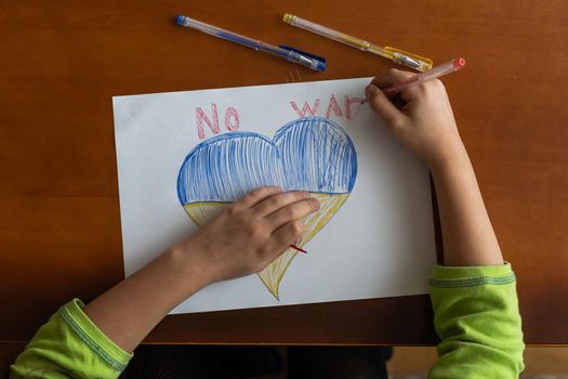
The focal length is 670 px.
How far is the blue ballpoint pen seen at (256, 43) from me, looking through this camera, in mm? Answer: 640 millimetres
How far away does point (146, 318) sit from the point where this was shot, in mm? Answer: 610 millimetres
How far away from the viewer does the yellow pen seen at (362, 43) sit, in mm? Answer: 637 millimetres
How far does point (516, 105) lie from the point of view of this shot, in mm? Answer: 636 millimetres
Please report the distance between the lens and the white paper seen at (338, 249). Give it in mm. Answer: 632 millimetres
